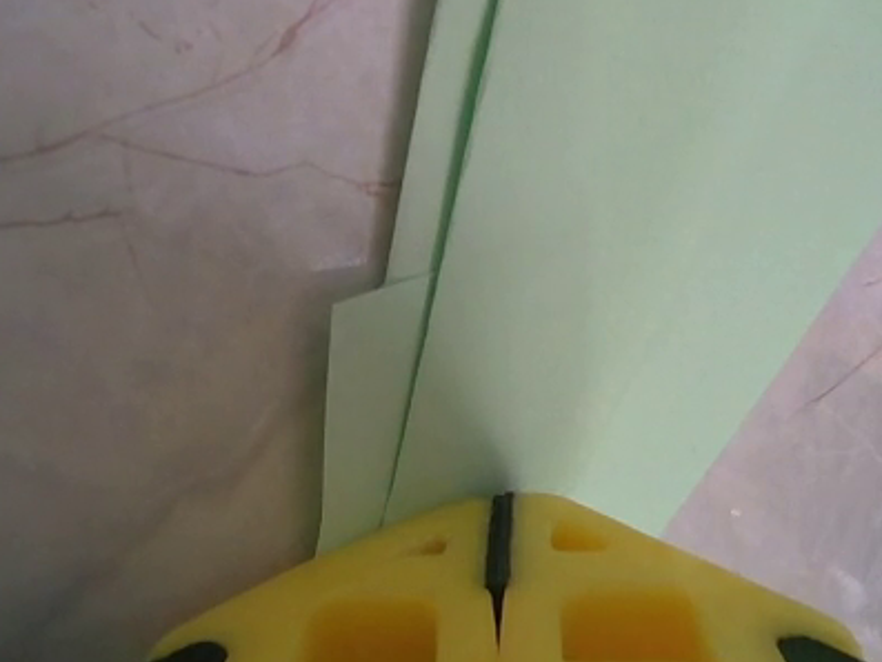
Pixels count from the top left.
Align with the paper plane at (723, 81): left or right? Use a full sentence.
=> Relative to my fingers, the paper plane at (723, 81) is on my right.
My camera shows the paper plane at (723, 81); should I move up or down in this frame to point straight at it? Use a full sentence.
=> To face the paper plane at (723, 81) head-on, the arm should shift in its camera frame up.
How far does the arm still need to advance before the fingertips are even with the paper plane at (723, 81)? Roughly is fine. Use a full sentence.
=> Projected onto the approach axis, the distance from the fingertips to the paper plane at (723, 81) comes to 1 in.
